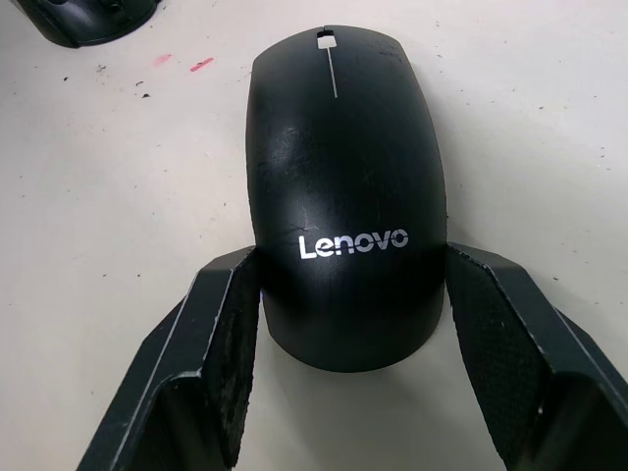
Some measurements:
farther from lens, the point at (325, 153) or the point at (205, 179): The point at (205, 179)
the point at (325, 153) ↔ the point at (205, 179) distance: 49 millimetres
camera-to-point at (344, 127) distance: 102 millimetres
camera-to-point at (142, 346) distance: 62 millimetres
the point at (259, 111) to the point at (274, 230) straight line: 39 millimetres
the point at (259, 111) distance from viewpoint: 115 millimetres
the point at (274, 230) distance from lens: 99 millimetres
